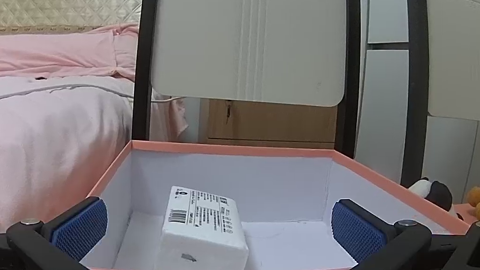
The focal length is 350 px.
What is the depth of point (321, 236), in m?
0.464
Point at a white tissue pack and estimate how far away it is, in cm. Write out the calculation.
Location: (202, 239)
Endpoints: (162, 228), (246, 244)
Size in the image = √((246 - 162)² + (244 - 228)²) = 86 px
Real size ≈ 8.4 cm
Depth = focal length × real size / size in the image = 350 × 8.4 / 86 = 34.2 cm
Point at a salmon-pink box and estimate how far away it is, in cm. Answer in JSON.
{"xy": [285, 192], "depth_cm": 50.3}
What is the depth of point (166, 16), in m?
0.509
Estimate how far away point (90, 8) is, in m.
1.179
